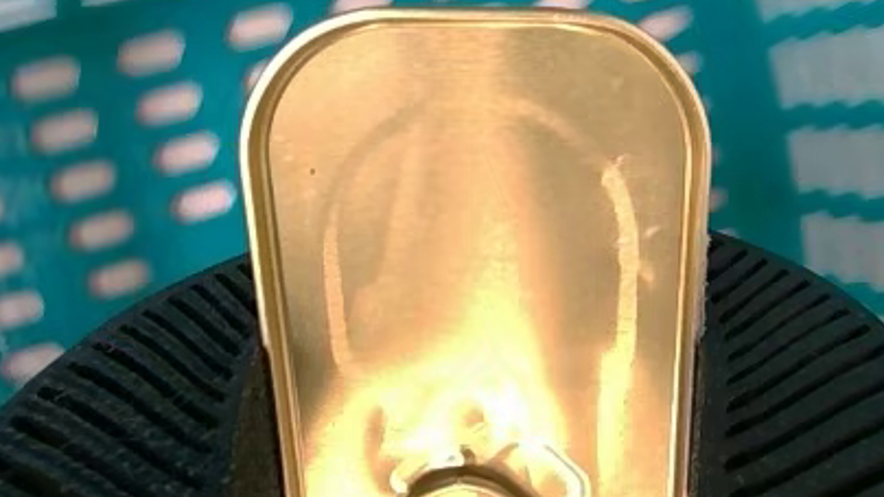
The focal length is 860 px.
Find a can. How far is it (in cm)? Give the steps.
Location: (478, 182)
Opposite edges: (268, 353), (692, 353)
Apparent size = 692 - 268 = 424 px
Physical size: about 5.4 cm
Depth = focal length * physical size / apparent size = 860 * 5.4 / 424 = 11.0 cm
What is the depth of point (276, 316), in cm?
10.6
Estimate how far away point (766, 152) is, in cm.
34.9
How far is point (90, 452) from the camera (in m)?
0.086
